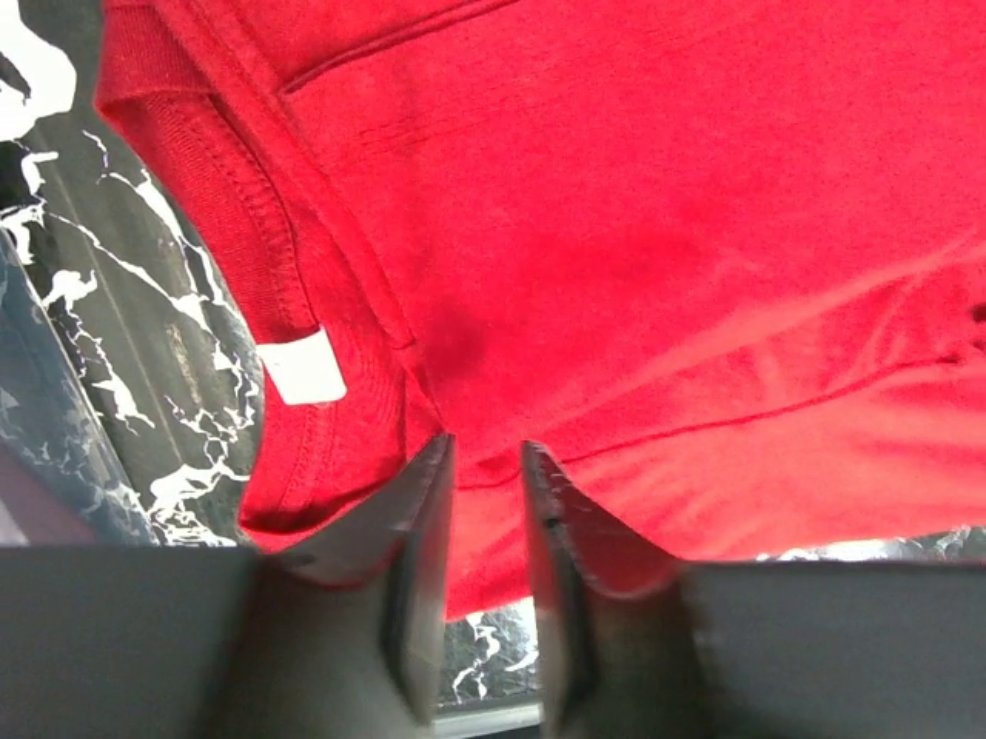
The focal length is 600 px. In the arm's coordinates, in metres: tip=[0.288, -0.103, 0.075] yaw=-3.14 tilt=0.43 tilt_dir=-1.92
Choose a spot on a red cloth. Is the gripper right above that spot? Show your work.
Red cloth: at (666, 242)
Where the gripper would land: (470, 387)
Gap right in the picture ≈ 0.058 m
Gap up in the picture ≈ 0.041 m
Picture right, in the arm's axes = (cos(yaw), sin(yaw)) = (cos(-3.14), sin(-3.14)) = (-1.000, -0.002)
Picture up, in the arm's axes = (-sin(yaw), cos(yaw)) = (0.002, -1.000)
Move = gap right × picture right + gap up × picture up = 0.058 × (-1.000, -0.002) + 0.041 × (0.002, -1.000) = (-0.058, -0.041) m
Goal = tip + move = (0.288, -0.103) + (-0.058, -0.041) = (0.230, -0.144) m
Length of the move = √((-0.058)² + (-0.041)²) = 0.071 m
Lined up (within 0.02 m)? 0.071 ≥ 0.02, so no
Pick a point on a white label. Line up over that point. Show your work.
White label: at (302, 368)
Where the gripper would land: (470, 387)
Gap right in the picture ≈ -0.051 m
Gap up in the picture ≈ 0.000 m
Picture right, in the arm's axes = (cos(yaw), sin(yaw)) = (cos(-3.14), sin(-3.14)) = (-1.000, -0.002)
Picture up, in the arm's axes = (-sin(yaw), cos(yaw)) = (0.002, -1.000)
Move = gap right × picture right + gap up × picture up = -0.051 × (-1.000, -0.002) + 0.000 × (0.002, -1.000) = (0.051, 0.000) m
Goal = tip + move = (0.288, -0.103) + (0.051, 0.000) = (0.339, -0.103) m
Length of the move = √(0.051² + 0.000²) = 0.051 m
Lined up already (within 0.02 m)? 0.051 ≥ 0.02, so no
